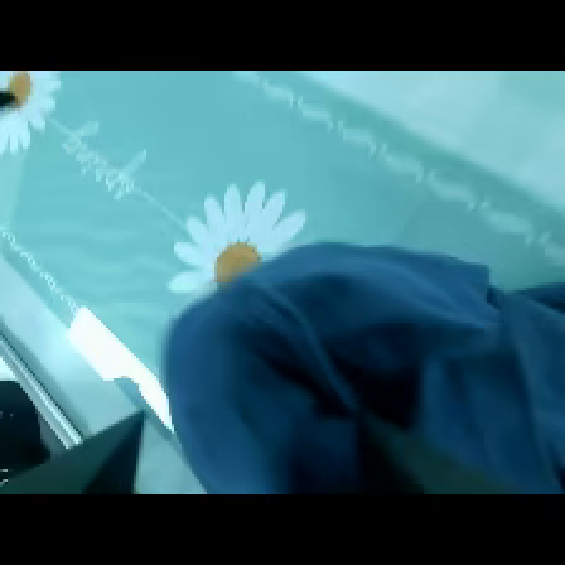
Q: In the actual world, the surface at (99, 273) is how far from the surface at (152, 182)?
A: ~3.6 in
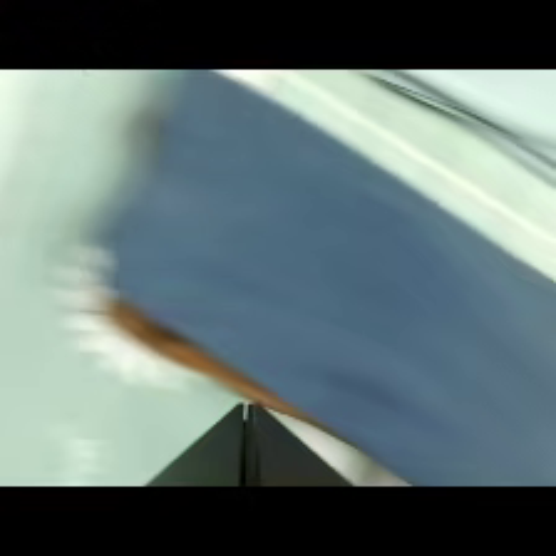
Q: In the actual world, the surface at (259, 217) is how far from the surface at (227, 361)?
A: ~4.7 in
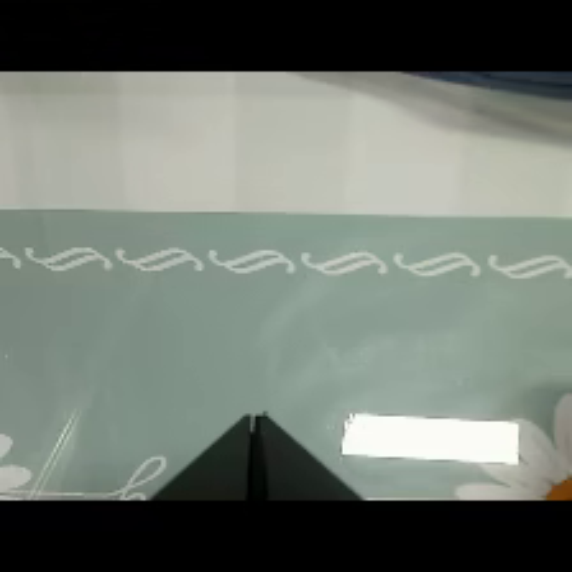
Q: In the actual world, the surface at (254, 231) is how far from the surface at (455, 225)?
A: ~3.3 in
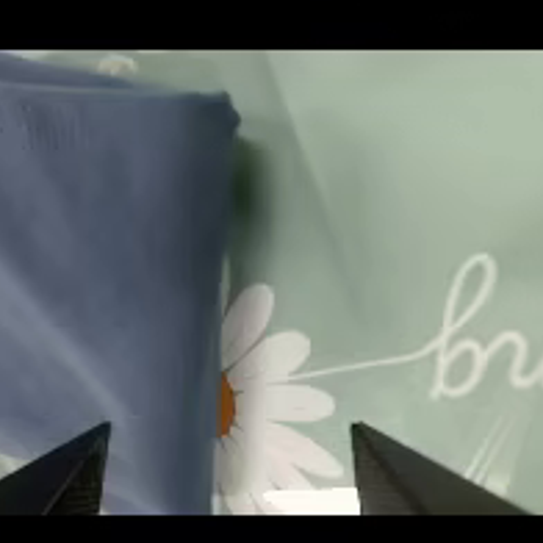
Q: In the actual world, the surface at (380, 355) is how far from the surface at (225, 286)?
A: ~2.5 in
